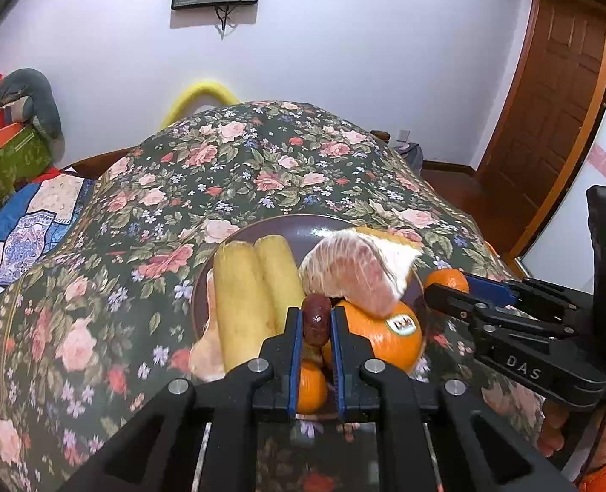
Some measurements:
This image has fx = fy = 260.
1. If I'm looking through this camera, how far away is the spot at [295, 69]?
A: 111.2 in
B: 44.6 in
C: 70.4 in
B
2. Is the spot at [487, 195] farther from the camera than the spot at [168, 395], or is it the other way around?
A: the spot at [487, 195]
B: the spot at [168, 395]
A
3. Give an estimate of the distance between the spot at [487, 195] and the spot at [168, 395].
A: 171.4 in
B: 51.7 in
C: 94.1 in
C
